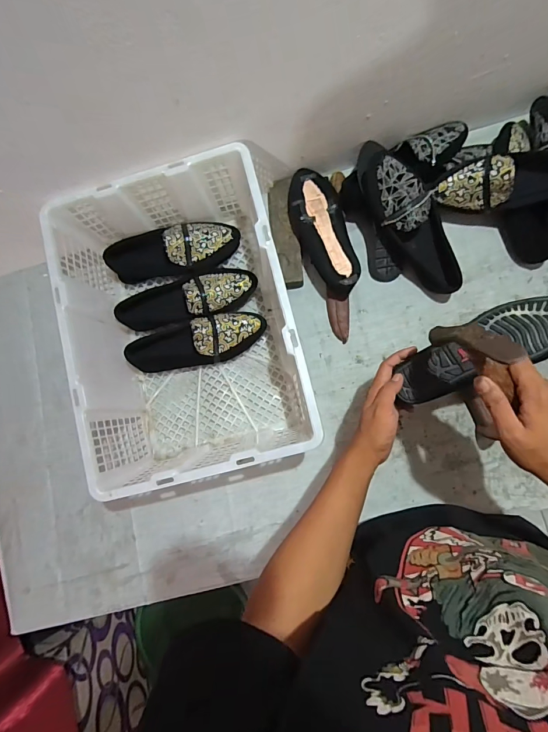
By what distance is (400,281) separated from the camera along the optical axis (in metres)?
0.68

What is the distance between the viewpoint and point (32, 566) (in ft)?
2.26

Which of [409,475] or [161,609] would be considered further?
[161,609]

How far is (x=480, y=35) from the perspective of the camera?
488mm

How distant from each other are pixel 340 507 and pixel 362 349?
0.32 metres

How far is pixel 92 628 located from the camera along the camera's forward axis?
3.353 ft

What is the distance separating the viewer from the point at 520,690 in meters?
0.21

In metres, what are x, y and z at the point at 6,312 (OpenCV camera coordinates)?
(-0.541, -0.109, 0.746)

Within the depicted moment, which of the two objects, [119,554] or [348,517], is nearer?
[348,517]

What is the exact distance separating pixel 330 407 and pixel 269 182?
1.416 ft

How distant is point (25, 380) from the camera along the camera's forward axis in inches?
28.64

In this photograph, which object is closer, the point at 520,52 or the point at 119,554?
the point at 520,52

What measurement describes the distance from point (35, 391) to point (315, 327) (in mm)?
565

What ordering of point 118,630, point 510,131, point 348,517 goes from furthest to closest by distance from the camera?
point 118,630 > point 510,131 > point 348,517

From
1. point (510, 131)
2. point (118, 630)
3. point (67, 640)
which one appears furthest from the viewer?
point (118, 630)

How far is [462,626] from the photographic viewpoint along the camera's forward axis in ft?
0.89

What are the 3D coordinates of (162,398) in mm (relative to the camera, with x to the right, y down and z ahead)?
(-213, 62, 704)

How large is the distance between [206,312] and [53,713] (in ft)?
3.02

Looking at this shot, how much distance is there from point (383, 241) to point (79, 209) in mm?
512

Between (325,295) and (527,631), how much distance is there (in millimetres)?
542

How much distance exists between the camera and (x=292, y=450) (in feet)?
1.67

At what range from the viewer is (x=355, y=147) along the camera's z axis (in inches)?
26.10

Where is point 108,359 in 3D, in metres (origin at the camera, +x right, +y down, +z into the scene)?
(-0.291, -0.011, 0.650)
